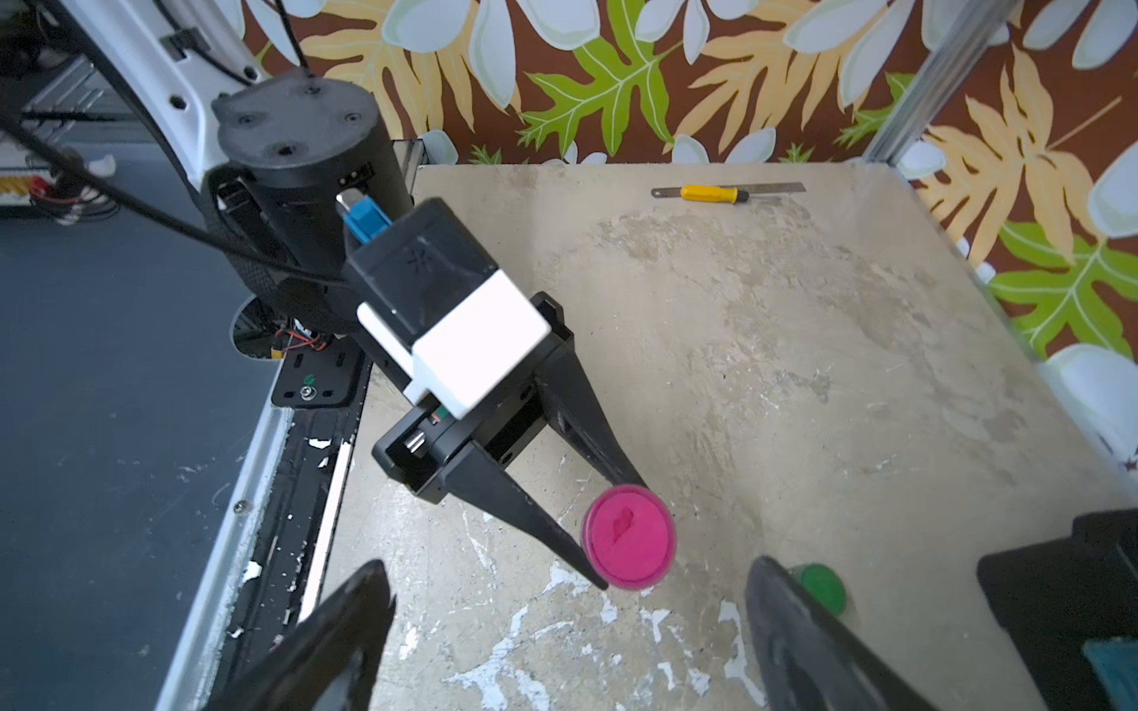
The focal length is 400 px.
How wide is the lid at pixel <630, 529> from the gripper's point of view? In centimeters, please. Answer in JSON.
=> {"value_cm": 3.2}
